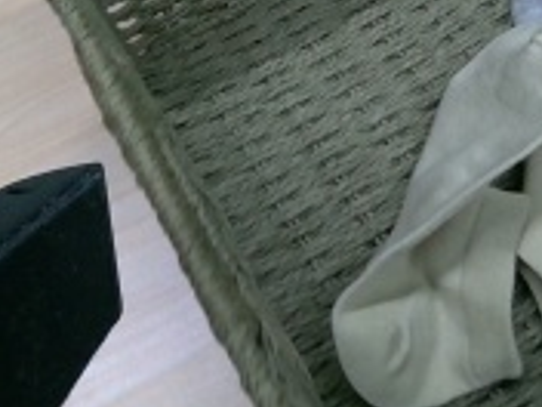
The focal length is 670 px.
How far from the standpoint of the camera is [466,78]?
26.1 centimetres

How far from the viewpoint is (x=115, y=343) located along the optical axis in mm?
280

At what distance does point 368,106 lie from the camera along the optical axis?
0.947ft

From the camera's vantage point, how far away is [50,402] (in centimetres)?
8.4

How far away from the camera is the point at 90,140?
318mm

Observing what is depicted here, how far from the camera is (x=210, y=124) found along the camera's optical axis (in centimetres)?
30.0

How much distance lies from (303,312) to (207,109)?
101 mm

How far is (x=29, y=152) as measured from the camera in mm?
323

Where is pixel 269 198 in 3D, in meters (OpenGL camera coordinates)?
(0.001, 0.002, -0.281)

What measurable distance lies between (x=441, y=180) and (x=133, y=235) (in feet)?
0.432

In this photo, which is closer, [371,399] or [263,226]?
[371,399]

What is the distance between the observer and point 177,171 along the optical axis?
168 millimetres

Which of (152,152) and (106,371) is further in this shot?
(106,371)

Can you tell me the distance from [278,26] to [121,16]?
0.068 metres

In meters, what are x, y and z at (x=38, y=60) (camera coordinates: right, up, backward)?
(-0.108, 0.068, -0.342)

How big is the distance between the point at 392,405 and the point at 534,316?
0.063m

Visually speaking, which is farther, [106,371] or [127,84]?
[106,371]
